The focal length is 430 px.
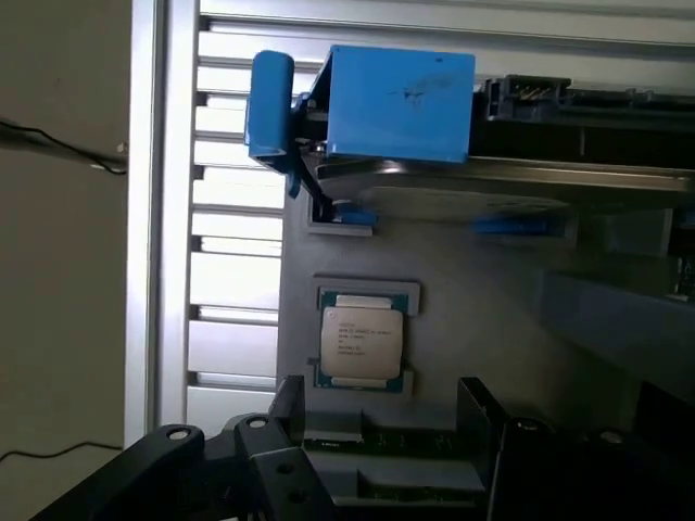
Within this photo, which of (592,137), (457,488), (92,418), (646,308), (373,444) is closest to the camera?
(592,137)

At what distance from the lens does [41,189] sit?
105.9cm

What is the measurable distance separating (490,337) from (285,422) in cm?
15.7

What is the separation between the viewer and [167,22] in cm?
22.7

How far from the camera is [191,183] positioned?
23.6cm

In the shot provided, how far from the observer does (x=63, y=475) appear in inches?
44.33

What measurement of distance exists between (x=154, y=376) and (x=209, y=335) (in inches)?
1.60

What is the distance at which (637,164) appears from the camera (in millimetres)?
81

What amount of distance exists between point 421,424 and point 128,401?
0.167 m

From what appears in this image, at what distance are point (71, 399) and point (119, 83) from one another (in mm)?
816

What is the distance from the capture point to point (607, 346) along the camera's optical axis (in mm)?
165

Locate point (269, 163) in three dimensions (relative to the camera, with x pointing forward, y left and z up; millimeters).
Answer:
(87, 16, 21)

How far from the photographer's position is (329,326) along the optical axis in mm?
218

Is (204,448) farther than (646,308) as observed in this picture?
No

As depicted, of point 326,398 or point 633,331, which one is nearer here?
point 633,331

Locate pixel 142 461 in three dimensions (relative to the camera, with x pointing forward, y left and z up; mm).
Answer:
(83, 40, -39)

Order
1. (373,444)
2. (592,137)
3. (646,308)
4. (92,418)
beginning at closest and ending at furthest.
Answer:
(592,137) < (646,308) < (373,444) < (92,418)

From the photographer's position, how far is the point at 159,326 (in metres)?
0.243

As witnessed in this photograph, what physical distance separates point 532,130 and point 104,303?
1.195 m

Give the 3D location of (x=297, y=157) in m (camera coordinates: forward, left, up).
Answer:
(0.090, 0.011, 0.023)

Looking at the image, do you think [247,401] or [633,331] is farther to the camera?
[247,401]

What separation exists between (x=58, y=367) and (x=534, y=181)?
4.313 feet

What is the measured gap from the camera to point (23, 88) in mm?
1042
